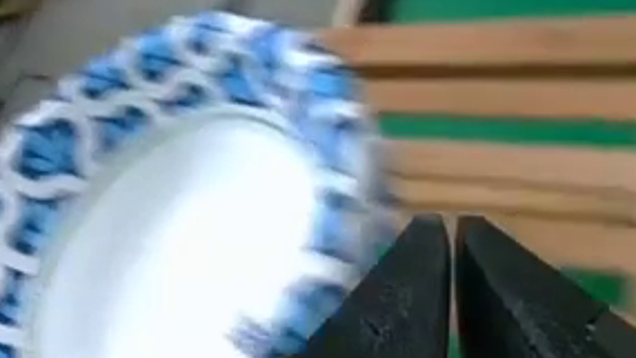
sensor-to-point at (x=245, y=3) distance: 191.2 centimetres
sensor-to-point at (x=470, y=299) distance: 8.8 centimetres
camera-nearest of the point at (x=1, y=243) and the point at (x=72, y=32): the point at (x=1, y=243)
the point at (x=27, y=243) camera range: 29.4 centimetres
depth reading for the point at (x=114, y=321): 29.5 centimetres
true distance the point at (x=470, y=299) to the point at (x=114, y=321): 23.3 centimetres
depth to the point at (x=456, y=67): 28.0 centimetres
